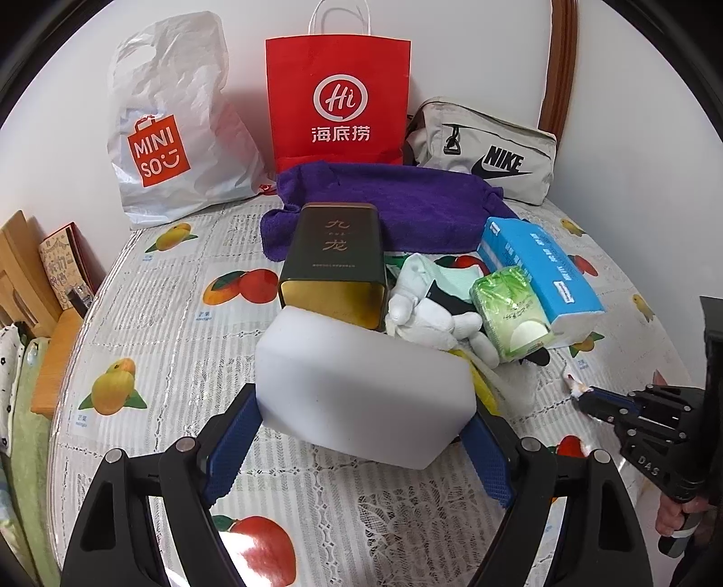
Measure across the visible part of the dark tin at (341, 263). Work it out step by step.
Physical span ≈ 7.6 cm
Endpoints: (285, 258), (384, 268)
Apparent span = sqrt((384 - 285)^2 + (268 - 258)^2) = 100 px
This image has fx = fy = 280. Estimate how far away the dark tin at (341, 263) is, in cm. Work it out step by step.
Distance = focal length * physical span / apparent span = 280 * 7.6 / 100 = 21.3 cm
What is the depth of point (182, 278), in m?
0.277
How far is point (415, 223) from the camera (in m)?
0.296
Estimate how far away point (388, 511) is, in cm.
14.2
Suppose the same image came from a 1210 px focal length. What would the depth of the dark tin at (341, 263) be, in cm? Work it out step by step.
Distance = focal length * physical span / apparent span = 1210 * 7.6 / 100 = 92.0 cm
